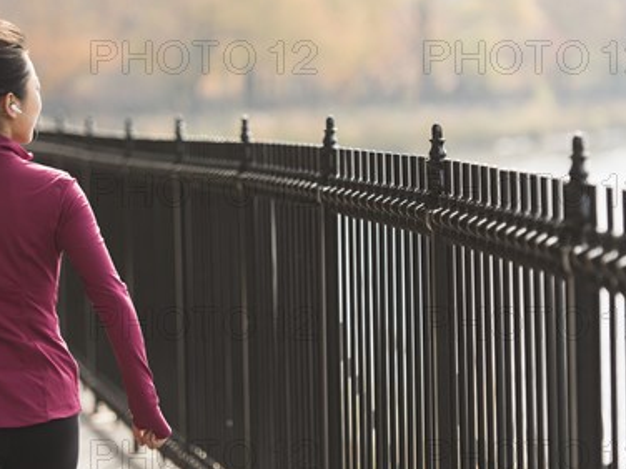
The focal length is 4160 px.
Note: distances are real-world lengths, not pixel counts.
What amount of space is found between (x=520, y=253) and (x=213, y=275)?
7634 millimetres

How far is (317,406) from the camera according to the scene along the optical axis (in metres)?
13.8

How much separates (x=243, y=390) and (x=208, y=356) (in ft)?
3.94

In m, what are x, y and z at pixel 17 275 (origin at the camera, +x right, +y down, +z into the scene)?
(-0.71, 0.10, 9.95)

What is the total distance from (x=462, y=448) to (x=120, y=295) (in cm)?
126

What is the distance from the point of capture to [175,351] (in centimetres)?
1866

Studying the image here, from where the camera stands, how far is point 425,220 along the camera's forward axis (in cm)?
1112

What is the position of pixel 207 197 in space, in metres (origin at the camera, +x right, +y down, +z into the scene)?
(-0.44, -0.16, 17.39)

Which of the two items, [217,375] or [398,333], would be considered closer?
[398,333]

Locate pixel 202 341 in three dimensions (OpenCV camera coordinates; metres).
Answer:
(-0.47, 0.45, 17.62)

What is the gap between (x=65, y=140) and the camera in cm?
2626

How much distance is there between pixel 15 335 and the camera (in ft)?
32.7

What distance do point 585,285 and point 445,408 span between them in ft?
7.47

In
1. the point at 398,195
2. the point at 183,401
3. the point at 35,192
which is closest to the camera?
the point at 35,192

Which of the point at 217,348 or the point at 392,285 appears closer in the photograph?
the point at 392,285

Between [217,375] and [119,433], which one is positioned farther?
[119,433]

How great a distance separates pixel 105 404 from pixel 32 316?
13.0m

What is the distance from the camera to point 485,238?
10.0m

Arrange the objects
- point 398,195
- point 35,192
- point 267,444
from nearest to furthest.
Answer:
point 35,192 → point 398,195 → point 267,444

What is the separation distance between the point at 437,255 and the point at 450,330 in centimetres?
25

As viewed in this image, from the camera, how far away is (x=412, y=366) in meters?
11.6

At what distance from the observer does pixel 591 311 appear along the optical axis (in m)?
8.81

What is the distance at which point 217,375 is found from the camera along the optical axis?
56.1ft
